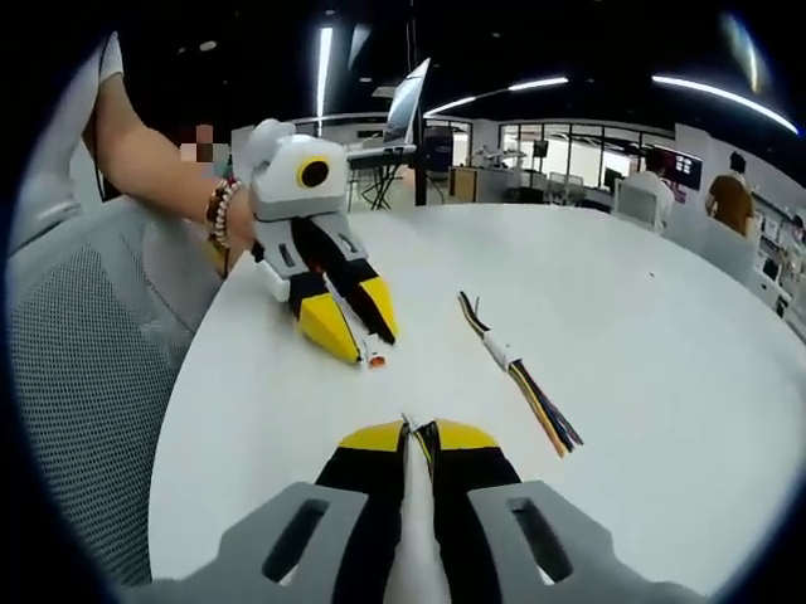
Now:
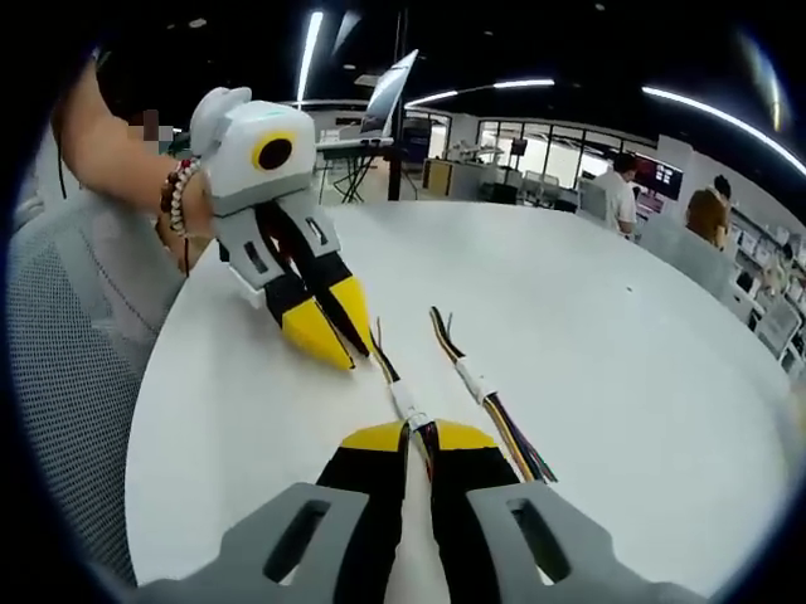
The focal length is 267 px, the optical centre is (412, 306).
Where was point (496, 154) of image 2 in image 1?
[519, 157]
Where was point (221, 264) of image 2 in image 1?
[258, 266]
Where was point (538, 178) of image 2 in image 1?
[562, 179]
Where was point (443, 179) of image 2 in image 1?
[469, 186]
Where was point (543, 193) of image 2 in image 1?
[569, 194]
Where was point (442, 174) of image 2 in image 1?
[468, 181]
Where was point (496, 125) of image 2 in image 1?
[517, 128]
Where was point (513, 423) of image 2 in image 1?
[538, 388]
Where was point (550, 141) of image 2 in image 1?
[571, 140]
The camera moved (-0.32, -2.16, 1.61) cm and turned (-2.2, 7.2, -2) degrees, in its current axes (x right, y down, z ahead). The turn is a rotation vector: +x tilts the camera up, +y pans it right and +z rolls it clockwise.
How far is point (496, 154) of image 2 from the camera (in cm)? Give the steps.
Same point in image 1: (519, 157)
Lens distortion: too large to triangulate
Depth ≈ 482.6 cm
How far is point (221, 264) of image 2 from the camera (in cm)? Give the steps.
Same point in image 1: (258, 266)
Lens distortion: too large to triangulate
Depth ≈ 28.2 cm
